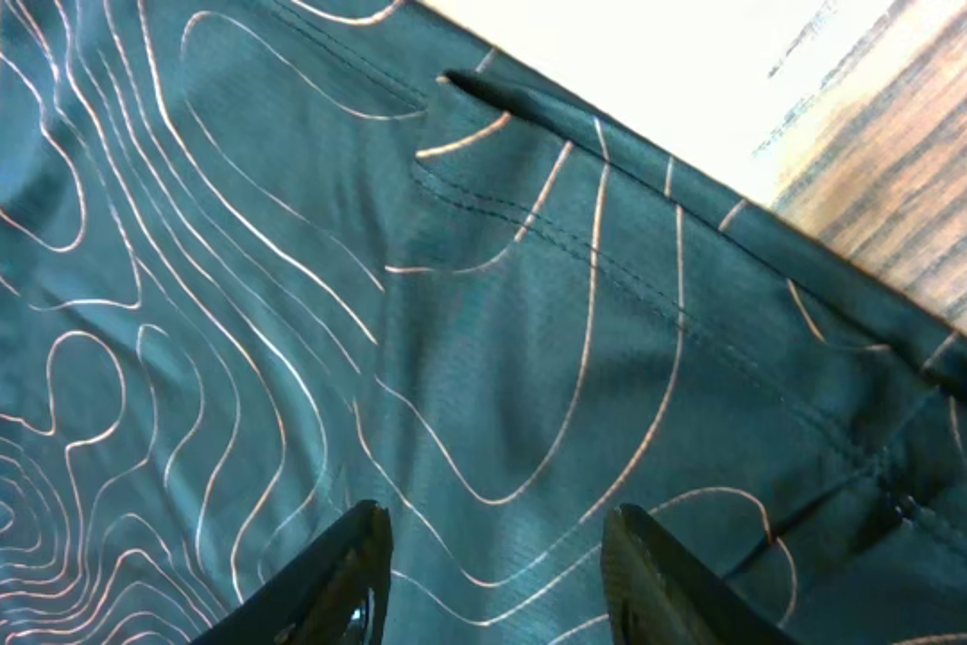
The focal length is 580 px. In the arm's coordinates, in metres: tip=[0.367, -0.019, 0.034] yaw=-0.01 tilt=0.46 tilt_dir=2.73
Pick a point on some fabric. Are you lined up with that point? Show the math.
Fabric: at (366, 283)
Spot straight below the gripper: (571, 431)
Gap right in the picture ≈ -0.056 m
Gap up in the picture ≈ 0.029 m
Picture right, in the arm's axes = (cos(yaw), sin(yaw)) = (cos(-0.01), sin(-0.01)) = (1.000, -0.010)
Picture up, in the arm's axes = (-sin(yaw), cos(yaw)) = (0.010, 1.000)
Move = gap right · picture right + gap up · picture up = -0.056 · (1.000, -0.010) + 0.029 · (0.010, 1.000) = (-0.056, 0.030) m
Goal = tip + move = (0.367, -0.019) + (-0.056, 0.030) = (0.311, 0.011) m
Length of the move = √((-0.056)² + 0.030²) = 0.064 m
Lined up (within 0.02 m)? 0.064 ≥ 0.02, so no
